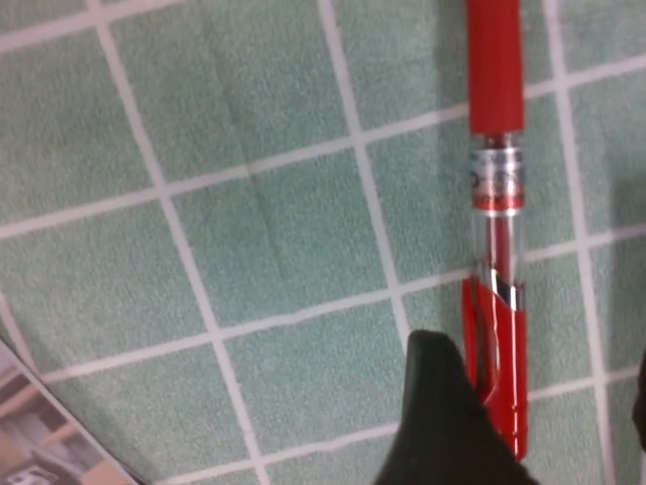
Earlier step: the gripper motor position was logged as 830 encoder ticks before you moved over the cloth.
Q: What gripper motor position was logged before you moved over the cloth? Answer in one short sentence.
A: The logged gripper motor position was 830 encoder ticks.
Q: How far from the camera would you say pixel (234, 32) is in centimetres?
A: 15.8 cm
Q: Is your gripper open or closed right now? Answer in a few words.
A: It is open.
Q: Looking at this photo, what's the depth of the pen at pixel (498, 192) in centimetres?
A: 14.9 cm
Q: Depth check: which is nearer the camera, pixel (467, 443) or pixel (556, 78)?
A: Pixel (467, 443)
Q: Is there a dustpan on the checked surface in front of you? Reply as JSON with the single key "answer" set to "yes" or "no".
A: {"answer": "no"}
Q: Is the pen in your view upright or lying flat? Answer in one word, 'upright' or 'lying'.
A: lying
